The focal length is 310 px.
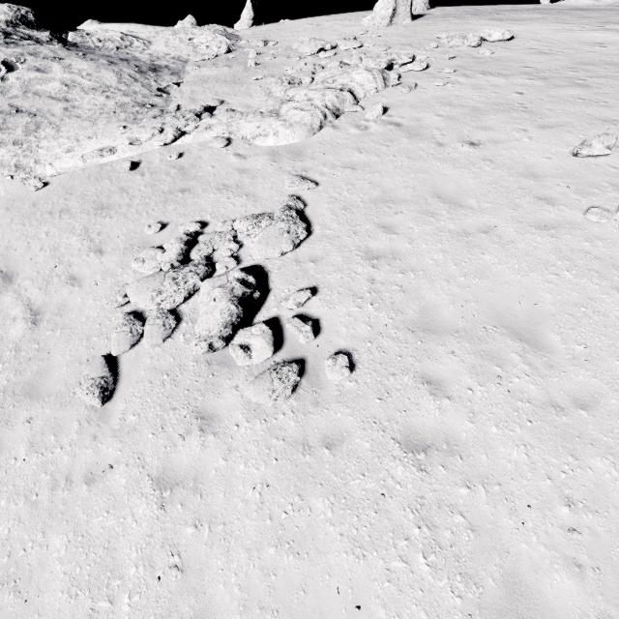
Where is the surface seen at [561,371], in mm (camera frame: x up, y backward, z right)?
(-1095, -5434, 4423)

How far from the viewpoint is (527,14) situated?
21.6 m

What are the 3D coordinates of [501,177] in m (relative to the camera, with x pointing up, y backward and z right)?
(3.74, -8.77, 5.44)

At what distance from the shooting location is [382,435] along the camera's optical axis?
17.1ft

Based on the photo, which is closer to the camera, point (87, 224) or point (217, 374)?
point (217, 374)

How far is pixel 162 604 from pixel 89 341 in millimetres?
5290

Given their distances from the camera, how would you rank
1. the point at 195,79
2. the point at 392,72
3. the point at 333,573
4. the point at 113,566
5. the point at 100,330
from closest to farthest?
the point at 333,573 < the point at 113,566 < the point at 100,330 < the point at 392,72 < the point at 195,79

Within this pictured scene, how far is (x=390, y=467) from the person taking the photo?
4.93 metres

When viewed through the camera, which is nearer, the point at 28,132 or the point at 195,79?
the point at 28,132

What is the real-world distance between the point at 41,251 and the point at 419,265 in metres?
10.8

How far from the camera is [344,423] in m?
5.41

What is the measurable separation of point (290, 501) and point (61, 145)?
15761 mm

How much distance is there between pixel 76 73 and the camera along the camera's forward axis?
51.2ft

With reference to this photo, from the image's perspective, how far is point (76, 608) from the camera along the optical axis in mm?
4426

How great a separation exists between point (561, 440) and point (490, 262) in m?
3.78

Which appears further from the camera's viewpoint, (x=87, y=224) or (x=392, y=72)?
(x=392, y=72)

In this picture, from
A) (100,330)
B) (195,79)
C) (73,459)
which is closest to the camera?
(73,459)

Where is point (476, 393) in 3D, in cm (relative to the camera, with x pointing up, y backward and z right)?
(-147, -542, 292)

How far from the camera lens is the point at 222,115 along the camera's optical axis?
1348 centimetres

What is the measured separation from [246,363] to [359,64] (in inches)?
693

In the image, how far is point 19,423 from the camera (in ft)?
20.2

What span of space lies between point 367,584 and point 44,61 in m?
24.4

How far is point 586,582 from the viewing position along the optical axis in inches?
155
